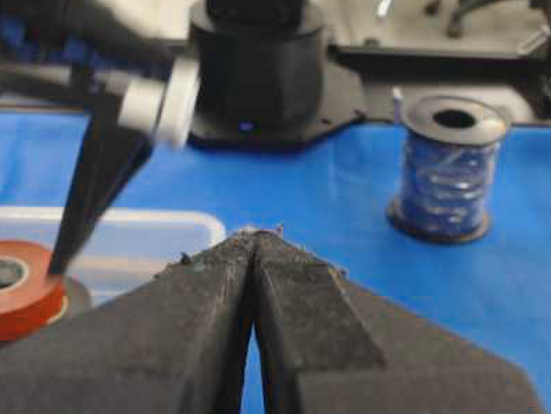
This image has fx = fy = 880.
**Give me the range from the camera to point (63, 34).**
33.1 cm

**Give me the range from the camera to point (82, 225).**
34.4 cm

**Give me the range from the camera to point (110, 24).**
33.7 cm

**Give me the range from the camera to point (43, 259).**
42.0 cm

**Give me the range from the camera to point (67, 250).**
34.8 cm

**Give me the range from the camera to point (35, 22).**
32.9 cm

